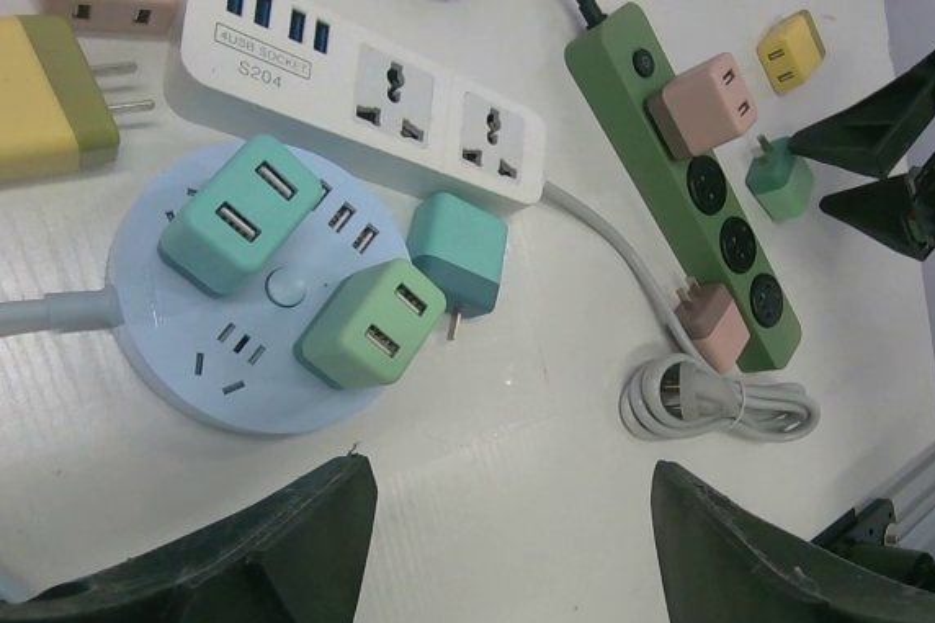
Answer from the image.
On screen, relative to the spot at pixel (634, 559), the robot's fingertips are higher.
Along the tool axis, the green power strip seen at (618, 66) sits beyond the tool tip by 10.9in.
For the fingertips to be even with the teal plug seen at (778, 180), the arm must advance 12.8in.
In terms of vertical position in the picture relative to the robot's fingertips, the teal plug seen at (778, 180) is further up.
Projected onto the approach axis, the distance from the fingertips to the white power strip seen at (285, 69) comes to 6.2in.
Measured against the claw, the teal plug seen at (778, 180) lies right.
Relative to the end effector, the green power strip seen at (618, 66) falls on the right.
